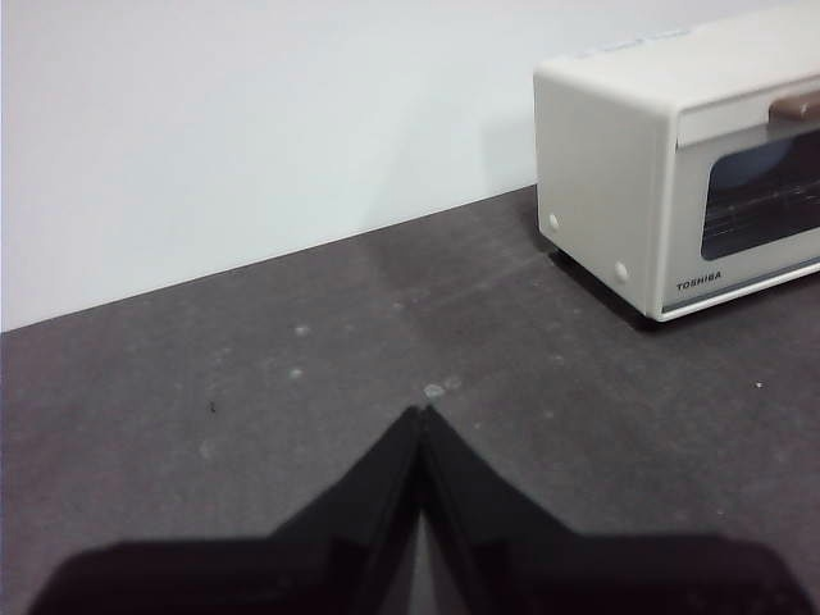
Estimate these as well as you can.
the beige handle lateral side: Right.
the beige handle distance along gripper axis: 30.2 cm.
